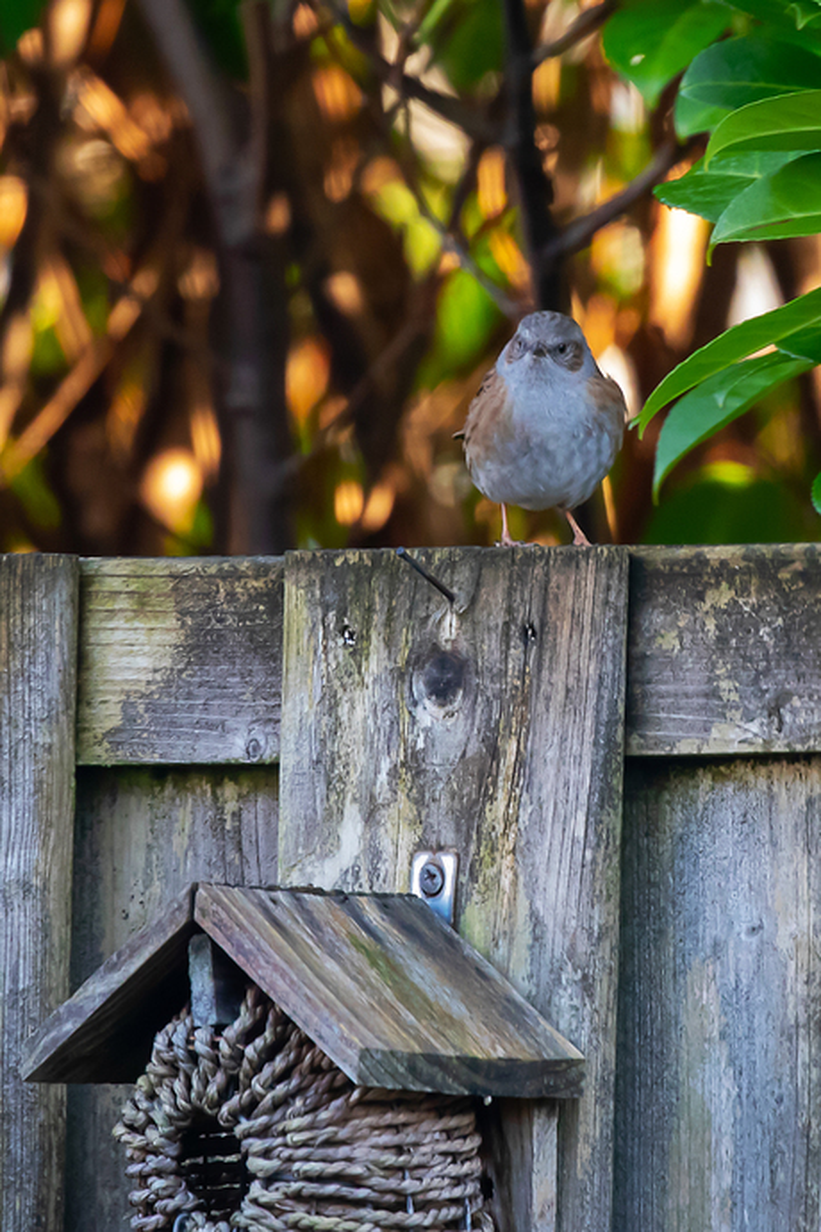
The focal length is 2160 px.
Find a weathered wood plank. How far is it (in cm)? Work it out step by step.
Location: (391, 993)
Edges: (199, 897), (580, 1086)
Apparent span = sqrt((580 - 199)^2 + (1086 - 897)^2) = 425 px
True span ≈ 16.2 cm
Distance = focal length * true span / apparent span = 2160 * 16.2 / 425 = 82.3 cm
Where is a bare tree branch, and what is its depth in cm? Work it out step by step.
Location: (613, 206)
Edges: (543, 263), (684, 145)
Apparent span = sqrt((684 - 543)^2 + (263 - 145)^2) = 184 px
True span ≈ 10.1 cm
Distance = focal length * true span / apparent span = 2160 * 10.1 / 184 = 118.6 cm
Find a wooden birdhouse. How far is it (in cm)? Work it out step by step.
Location: (304, 1061)
Edges: (31, 1045), (577, 1082)
Apparent span = sqrt((577 - 31)^2 + (1082 - 1045)^2) = 547 px
True span ≈ 21.0 cm
Distance = focal length * true span / apparent span = 2160 * 21.0 / 547 = 82.9 cm
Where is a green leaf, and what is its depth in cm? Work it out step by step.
Location: (720, 406)
Edges: (655, 456), (791, 356)
Apparent span = sqrt((791 - 655)^2 + (456 - 356)^2) = 169 px
True span ≈ 6.8 cm
Distance = focal length * true span / apparent span = 2160 * 6.8 / 169 = 86.9 cm
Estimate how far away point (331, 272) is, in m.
1.63
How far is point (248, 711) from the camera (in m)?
0.94
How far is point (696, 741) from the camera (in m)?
0.88
